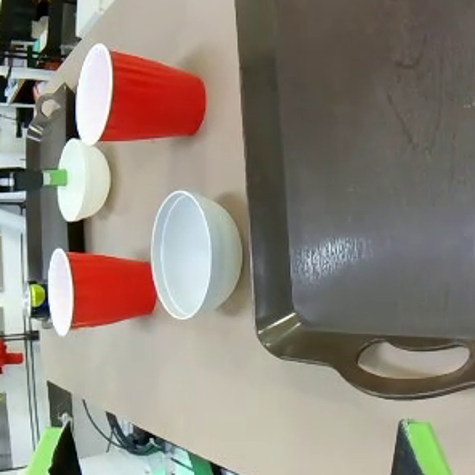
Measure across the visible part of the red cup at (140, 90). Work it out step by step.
Physical size ≈ 7.6 cm
Edge pixels: (140, 58), (140, 138)
Size in the image = 138 - 58 = 80 px
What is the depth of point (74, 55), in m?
0.933
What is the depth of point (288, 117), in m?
0.440
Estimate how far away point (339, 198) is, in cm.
39.6
